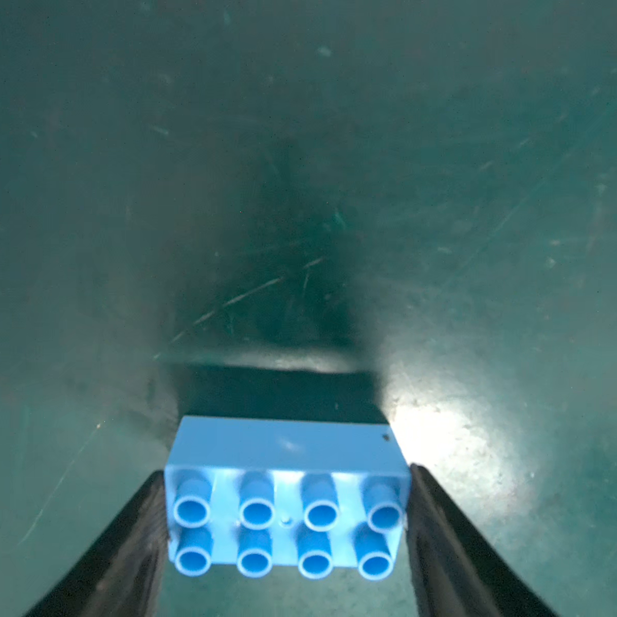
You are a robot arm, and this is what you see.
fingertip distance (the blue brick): 1.2cm.
